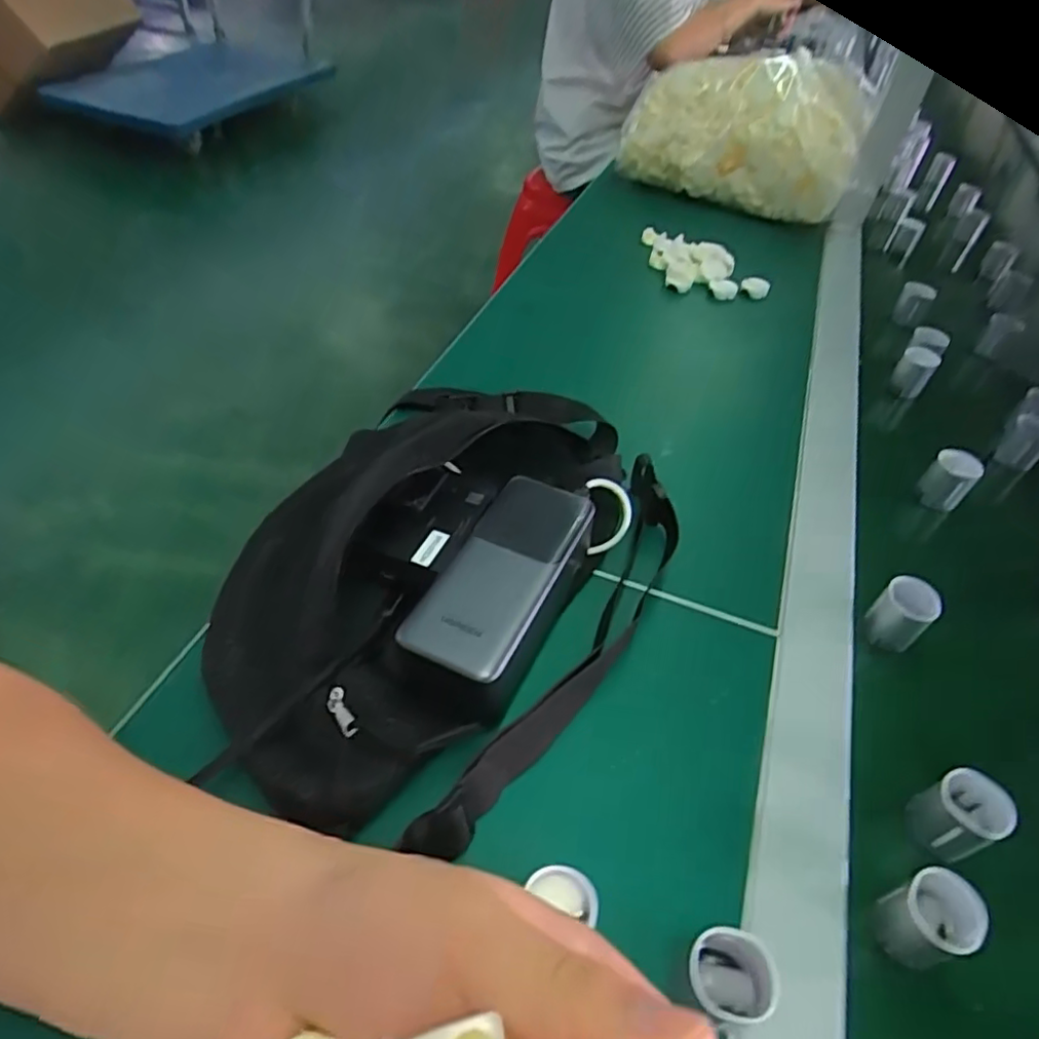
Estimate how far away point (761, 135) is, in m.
0.733
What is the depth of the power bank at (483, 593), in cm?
34.0
